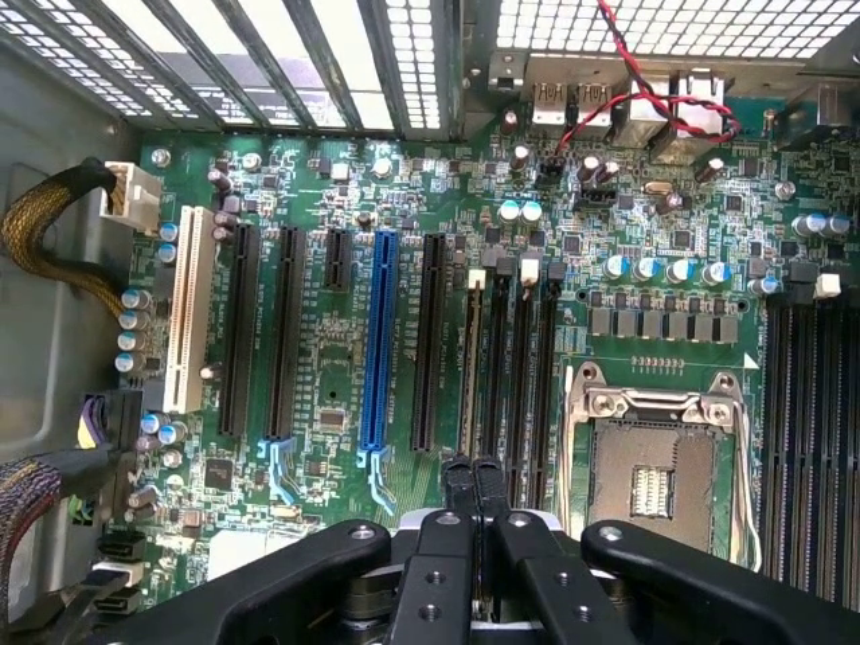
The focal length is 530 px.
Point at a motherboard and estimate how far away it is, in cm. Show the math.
Pixel: (363, 312)
Edge pixels: (119, 370), (767, 334)
Apparent span = sqrt((767 - 119)^2 + (370 - 334)^2) = 649 px
Actual span ≈ 27.2 cm
Depth = focal length * actual span / apparent span = 530 * 27.2 / 649 = 22.2 cm
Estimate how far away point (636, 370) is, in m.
0.219
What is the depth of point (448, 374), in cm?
22.4
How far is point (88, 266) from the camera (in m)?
0.210
